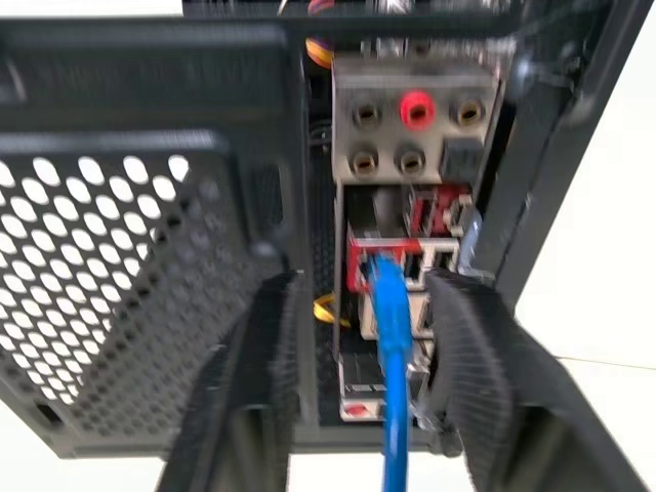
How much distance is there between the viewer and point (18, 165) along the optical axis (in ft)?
0.319

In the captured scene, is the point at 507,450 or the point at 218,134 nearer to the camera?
the point at 507,450

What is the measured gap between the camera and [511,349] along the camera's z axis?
0.067m

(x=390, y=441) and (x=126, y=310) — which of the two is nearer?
(x=390, y=441)

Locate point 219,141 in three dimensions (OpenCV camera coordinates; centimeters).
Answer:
(-2.4, -2.4, 9.4)

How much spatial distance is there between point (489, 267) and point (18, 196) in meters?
0.134

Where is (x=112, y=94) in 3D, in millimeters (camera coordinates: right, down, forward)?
(-45, -32, 85)

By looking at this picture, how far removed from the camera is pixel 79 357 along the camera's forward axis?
14.4 centimetres

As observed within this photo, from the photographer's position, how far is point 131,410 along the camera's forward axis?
16.1cm

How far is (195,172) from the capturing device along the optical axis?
9.9cm

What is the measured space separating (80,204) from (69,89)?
0.034m

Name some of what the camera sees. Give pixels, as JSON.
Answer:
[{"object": "port", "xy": [365, 265]}, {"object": "blue ethernet cable", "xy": [391, 339]}]

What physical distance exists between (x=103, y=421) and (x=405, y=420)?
0.140 meters

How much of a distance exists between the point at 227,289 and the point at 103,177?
0.046 m

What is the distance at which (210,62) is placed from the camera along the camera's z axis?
0.083 m

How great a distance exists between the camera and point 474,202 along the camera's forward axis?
11.2 cm

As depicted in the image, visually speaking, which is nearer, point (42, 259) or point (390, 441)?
point (390, 441)

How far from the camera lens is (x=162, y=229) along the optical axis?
0.362 feet
